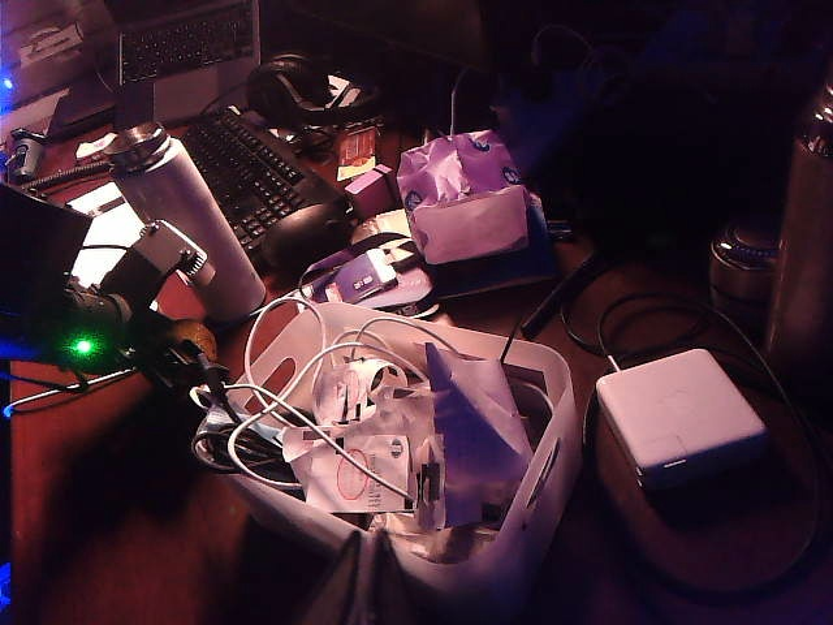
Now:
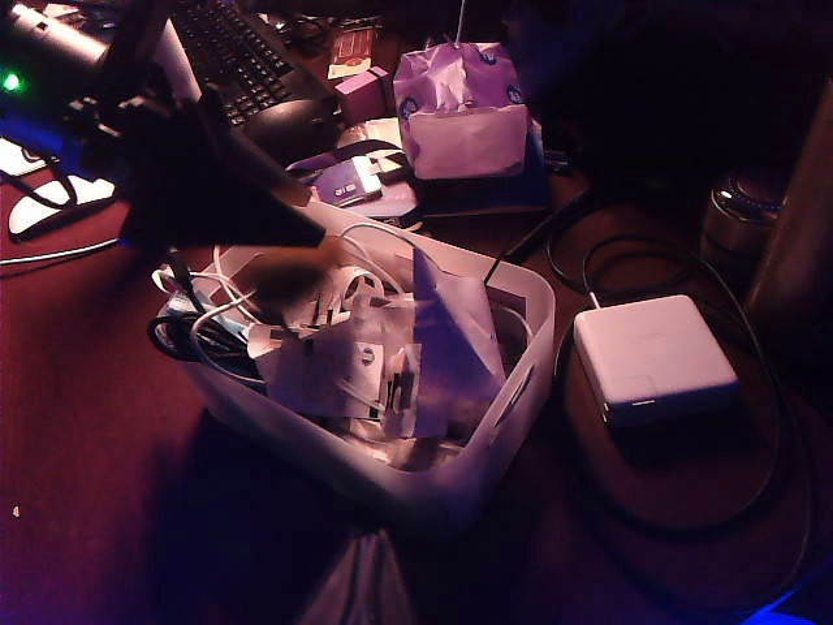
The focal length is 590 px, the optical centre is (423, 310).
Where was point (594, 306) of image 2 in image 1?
[613, 369]
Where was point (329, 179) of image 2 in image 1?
[348, 274]
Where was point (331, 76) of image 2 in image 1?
[340, 177]
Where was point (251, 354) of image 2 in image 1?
[287, 458]
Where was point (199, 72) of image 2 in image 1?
[220, 190]
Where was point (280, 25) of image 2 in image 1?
[290, 137]
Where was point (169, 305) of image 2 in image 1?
[207, 420]
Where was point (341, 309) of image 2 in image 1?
[368, 402]
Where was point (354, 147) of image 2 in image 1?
[368, 242]
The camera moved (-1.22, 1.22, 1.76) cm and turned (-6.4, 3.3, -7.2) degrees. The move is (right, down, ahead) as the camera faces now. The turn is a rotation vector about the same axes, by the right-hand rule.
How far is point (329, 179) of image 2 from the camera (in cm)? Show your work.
Same point in image 1: (348, 274)
Lens distortion: small
Without the rotation = (348, 274) rotated by (6.4, -3.3, 7.2) degrees = (321, 195)
Disparity in y = 195 - 179 = 16 px
Pixels from centre = 195 - 310 = -115 px
Depth = (focal length * move down - pixels from centre * move ahead) / disparity = (590 * 1.22 - (-115) * 1.76) / 16 = (719.8 - (-202.4)) / 16 = 922.2 / 16 = 57.6 cm
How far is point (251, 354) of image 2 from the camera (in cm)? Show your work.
Same point in image 1: (287, 458)
Lens distortion: small
Without the rotation = (287, 458) rotated by (6.4, -3.3, 7.2) degrees = (240, 371)
Disparity in y = 371 - 354 = 17 px
Pixels from centre = 371 - 310 = 61 px
Depth = (focal length * move down - pixels from centre * move ahead) / disparity = (590 * 1.22 - 61 * 1.76) / 17 = (719.8 - 107.36) / 17 = 612.44 / 17 = 36.0 cm
